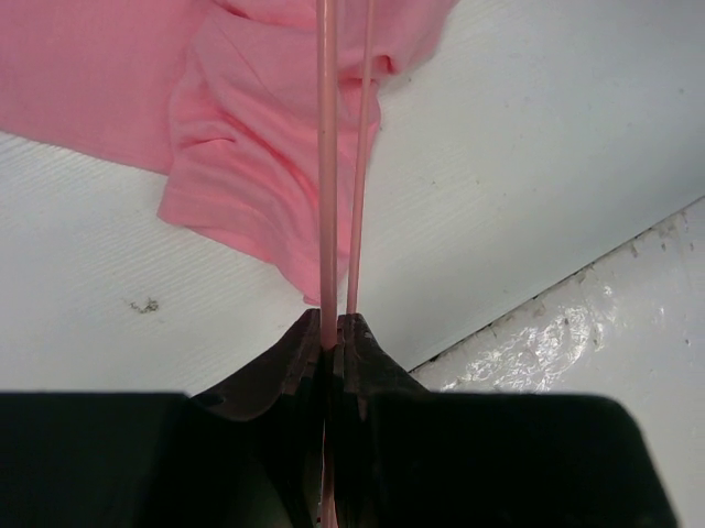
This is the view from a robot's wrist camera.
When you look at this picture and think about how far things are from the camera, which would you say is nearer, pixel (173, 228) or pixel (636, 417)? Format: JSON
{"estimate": "pixel (173, 228)"}
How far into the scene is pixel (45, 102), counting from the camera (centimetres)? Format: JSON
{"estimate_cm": 25.3}
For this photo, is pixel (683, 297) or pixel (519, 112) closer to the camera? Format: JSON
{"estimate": "pixel (519, 112)"}
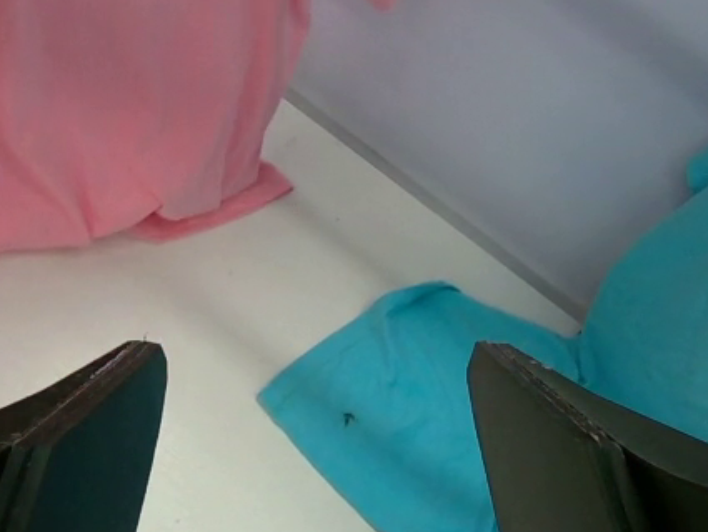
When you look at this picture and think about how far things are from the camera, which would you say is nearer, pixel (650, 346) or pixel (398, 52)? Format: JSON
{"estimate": "pixel (650, 346)"}
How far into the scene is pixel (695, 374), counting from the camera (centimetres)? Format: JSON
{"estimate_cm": 49.3}
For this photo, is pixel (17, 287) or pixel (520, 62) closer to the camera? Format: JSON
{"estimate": "pixel (17, 287)"}
